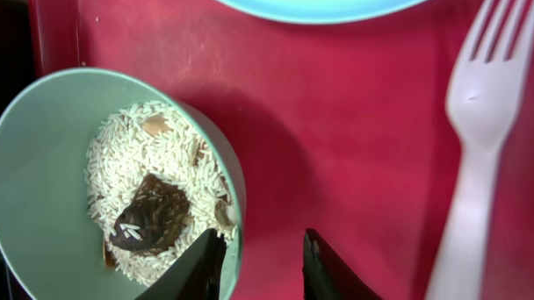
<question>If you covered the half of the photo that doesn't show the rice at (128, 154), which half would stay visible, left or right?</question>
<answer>Left.</answer>
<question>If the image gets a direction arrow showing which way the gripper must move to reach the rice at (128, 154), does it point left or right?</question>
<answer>Left.</answer>
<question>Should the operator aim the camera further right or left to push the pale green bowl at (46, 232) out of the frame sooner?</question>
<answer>Right.</answer>
